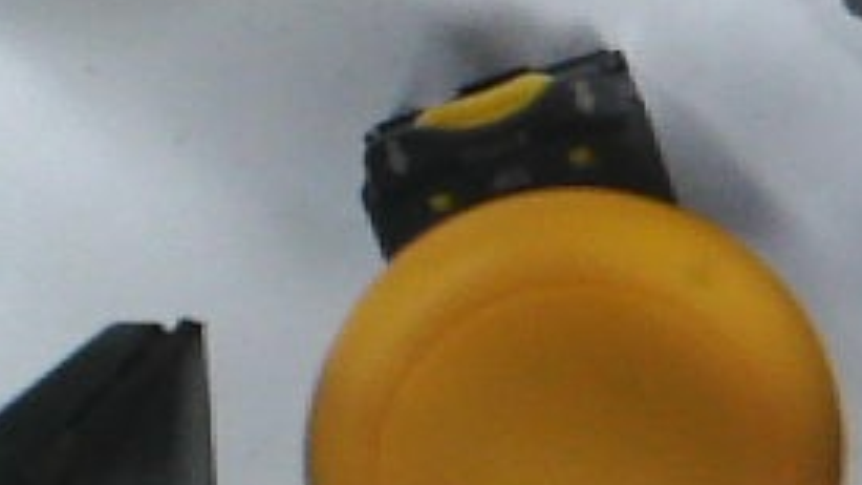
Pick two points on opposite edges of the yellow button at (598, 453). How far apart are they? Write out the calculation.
Actual size ≈ 3.8 cm
Edge pixels: (309, 453), (841, 453)
Size in the image = 841 - 309 = 532 px
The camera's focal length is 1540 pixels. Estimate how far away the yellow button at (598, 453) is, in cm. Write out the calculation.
Depth = focal length · actual size / size in the image = 1540 · 3.8 / 532 = 11.0 cm
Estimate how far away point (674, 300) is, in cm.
10.6
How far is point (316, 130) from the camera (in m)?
0.18
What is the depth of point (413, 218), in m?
0.15
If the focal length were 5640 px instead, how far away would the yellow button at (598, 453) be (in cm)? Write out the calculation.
Depth = focal length · actual size / size in the image = 5640 · 3.8 / 532 = 40.3 cm
